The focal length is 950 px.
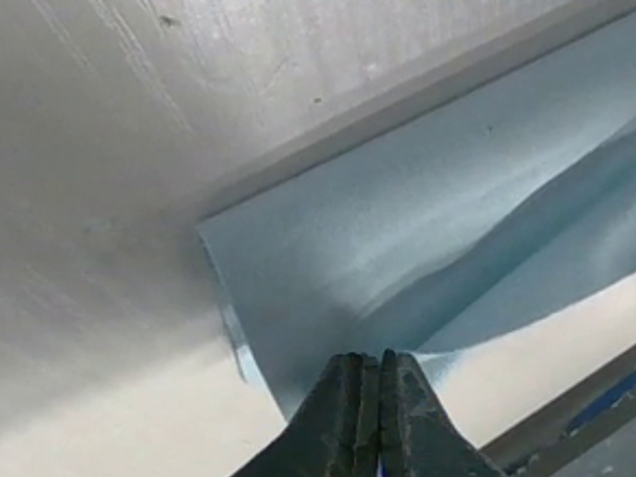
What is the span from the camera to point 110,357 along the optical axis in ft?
0.485

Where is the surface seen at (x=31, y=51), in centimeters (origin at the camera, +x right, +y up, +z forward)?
(-2.8, 1.8, 9.7)

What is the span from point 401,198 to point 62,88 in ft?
0.193

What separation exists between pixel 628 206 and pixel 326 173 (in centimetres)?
7.7

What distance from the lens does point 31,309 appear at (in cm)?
12.9

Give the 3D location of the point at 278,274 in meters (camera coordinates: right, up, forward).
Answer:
(-0.006, -0.005, 0.144)

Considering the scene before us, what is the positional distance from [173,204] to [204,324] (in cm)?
3.3

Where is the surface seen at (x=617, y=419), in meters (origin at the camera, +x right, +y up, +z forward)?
(0.132, -0.080, 0.408)

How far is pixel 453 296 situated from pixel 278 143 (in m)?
0.060

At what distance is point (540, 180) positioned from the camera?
6.38 inches

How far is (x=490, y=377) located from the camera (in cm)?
25.8

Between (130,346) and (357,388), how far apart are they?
0.042 meters

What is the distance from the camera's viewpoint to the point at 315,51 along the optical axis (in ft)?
0.388

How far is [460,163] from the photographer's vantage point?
0.146 meters

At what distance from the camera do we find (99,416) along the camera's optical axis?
0.160 metres

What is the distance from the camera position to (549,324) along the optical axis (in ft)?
0.815

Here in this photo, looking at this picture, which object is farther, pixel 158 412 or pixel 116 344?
pixel 158 412

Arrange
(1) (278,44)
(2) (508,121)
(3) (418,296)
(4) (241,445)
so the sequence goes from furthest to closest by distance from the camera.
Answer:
(4) (241,445) → (3) (418,296) → (2) (508,121) → (1) (278,44)

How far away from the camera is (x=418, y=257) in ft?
0.520

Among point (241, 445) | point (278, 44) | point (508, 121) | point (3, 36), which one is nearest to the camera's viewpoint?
point (3, 36)

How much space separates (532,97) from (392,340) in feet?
0.176

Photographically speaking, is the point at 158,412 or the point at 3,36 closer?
the point at 3,36
